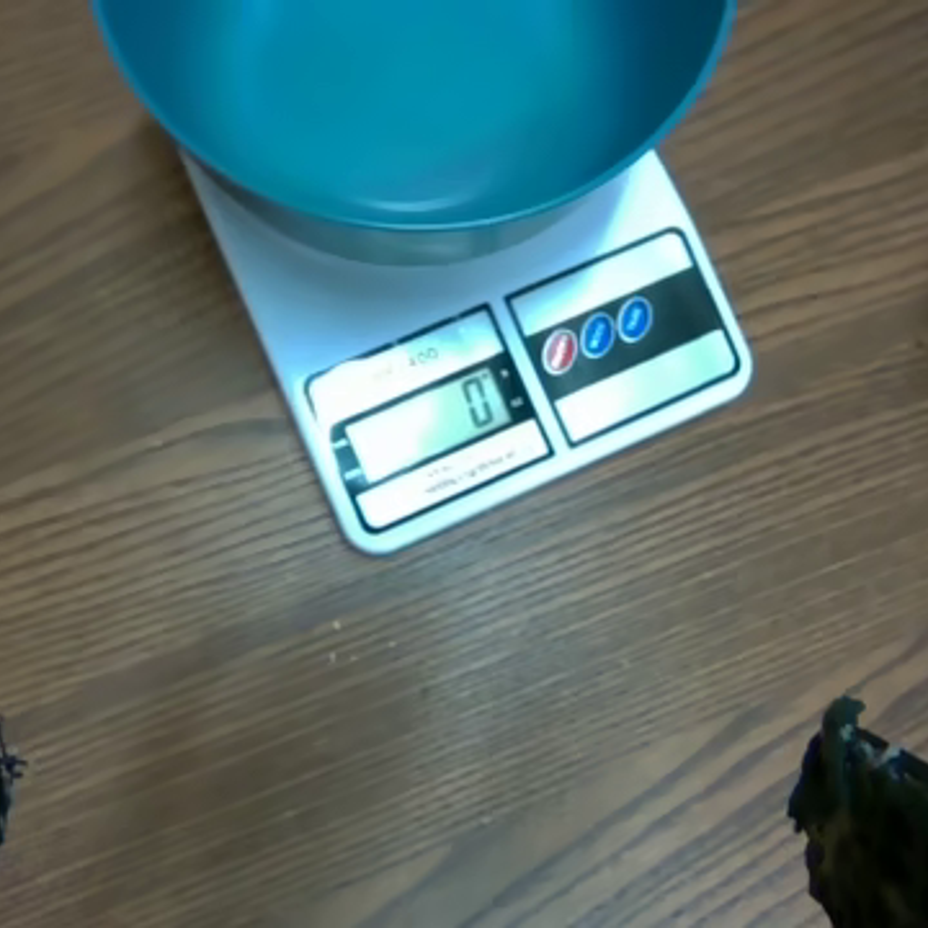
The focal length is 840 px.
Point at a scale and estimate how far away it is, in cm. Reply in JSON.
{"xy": [491, 369], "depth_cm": 27.8}
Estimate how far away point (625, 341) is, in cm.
28.3
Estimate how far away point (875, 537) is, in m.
0.295
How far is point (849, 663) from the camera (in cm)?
28.7
